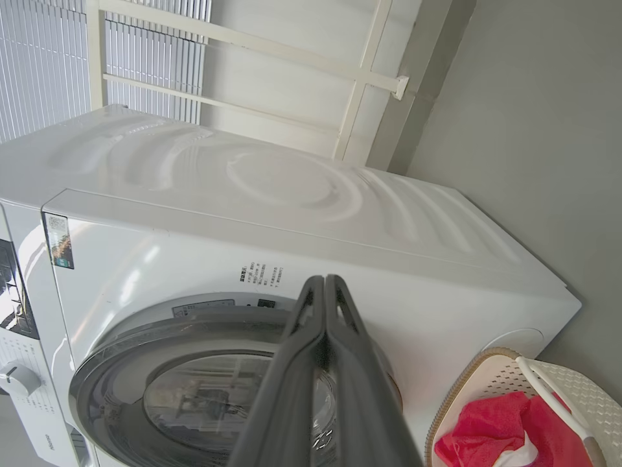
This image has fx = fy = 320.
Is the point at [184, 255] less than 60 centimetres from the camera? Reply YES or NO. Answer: YES.
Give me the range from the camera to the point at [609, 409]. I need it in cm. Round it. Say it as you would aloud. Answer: Thirty-four centimetres.
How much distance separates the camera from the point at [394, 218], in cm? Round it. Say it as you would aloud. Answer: Fifty-two centimetres.
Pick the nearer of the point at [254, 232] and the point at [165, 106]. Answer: The point at [254, 232].
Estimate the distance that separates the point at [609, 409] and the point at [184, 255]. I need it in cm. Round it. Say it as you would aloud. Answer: Fifty-one centimetres.
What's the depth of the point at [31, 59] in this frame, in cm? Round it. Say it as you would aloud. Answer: One hundred centimetres.
